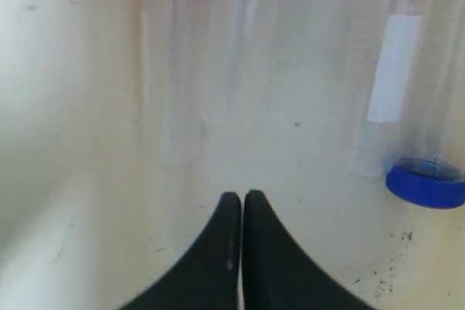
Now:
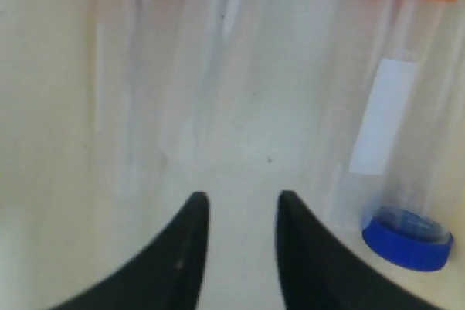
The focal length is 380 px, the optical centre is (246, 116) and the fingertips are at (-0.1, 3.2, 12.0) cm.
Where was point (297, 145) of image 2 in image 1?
[321, 105]
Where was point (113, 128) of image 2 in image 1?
[159, 105]
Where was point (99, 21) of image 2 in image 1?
[144, 11]
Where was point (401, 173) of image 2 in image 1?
[415, 118]
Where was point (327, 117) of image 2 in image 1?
[345, 76]
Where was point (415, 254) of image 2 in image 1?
[435, 193]
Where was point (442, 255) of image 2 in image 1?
[462, 192]
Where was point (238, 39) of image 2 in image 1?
[261, 18]
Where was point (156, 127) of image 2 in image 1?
[195, 101]
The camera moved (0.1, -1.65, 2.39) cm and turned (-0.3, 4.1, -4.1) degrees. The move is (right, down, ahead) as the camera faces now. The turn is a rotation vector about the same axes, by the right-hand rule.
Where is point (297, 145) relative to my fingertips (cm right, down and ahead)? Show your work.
In image 1: (321, 105)
Lens distortion: small
Corrected for the turn = (321, 105) rotated by (0.3, -4.1, 4.1) degrees = (294, 108)
Parallax in y = 108 - 145 = -37 px
Pixels from centre = 108 - 116 = -8 px
Depth = (focal length * move down - pixels from centre * move ahead) / parallax = (380 * (-1.65) - (-8) * 2.39) / (-37) = (-627 - (-19.12)) / (-37) = -607.88 / (-37) = 16.4 cm
Right of the camera = (x - centre x) * depth / focal length = (297 - 246) * 16.4 / 380 = 2.2 cm
Down from the camera = (y - centre y) * depth / focal length = (145 - 116) * 16.4 / 380 = 1.3 cm
Offset = (right, down, depth) - fingertips = (2.2, 1.3, 16.4) - (-0.1, 3.2, 12.0) = (2.3, -1.9, 4.4) cm
Between the fingers? no
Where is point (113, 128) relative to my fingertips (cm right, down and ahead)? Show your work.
In image 1: (159, 105)
Lens distortion: small
Corrected for the turn = (159, 105) rotated by (0.3, -4.1, 4.1) degrees = (131, 95)
Parallax in y = 95 - 128 = -33 px
Pixels from centre = 95 - 116 = -21 px
Depth = (focal length * move down - pixels from centre * move ahead) / parallax = (380 * (-1.65) - (-21) * 2.39) / (-33) = (-627 - (-50.19)) / (-33) = -576.81 / (-33) = 17.5 cm
Right of the camera = (x - centre x) * depth / focal length = (113 - 246) * 17.5 / 380 = -6.1 cm
Down from the camera = (y - centre y) * depth / focal length = (128 - 116) * 17.5 / 380 = 0.6 cm
Offset = (right, down, depth) - fingertips = (-6.1, 0.6, 17.5) - (-0.1, 3.2, 12.0) = (-6.0, -2.6, 5.5) cm
Between the fingers? no
